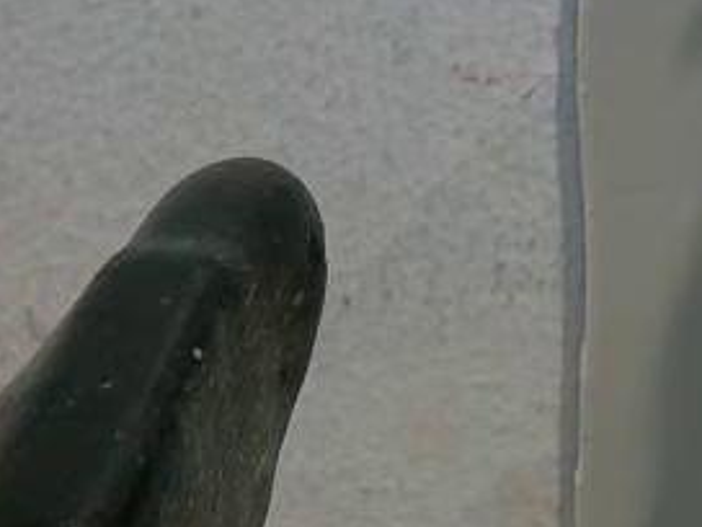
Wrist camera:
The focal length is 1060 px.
how far away is the surface at (643, 195) from the camera in this shot
Answer in mm. Leave out the unit.
186
Which is further into the scene, the surface at (156, 365) or the surface at (667, 174)?
surface at (667, 174)
Guess how far the surface at (393, 27) is from the lens. Answer in mm. Leave out the unit.
176
Please compute the straight-line distance between the surface at (347, 494) and the surface at (360, 81). Answer in mm. Leave out the unit.
84
Is the surface at (347, 494) or is the surface at (360, 81) the farther one from the camera?
surface at (347, 494)
Need depth of the surface at (489, 432) from the camera. Answer in mm. Leave out the unit.
208
Estimate the distance that separates the surface at (667, 174) and the surface at (156, 365). Answer in mm. Leave out the unit.
136
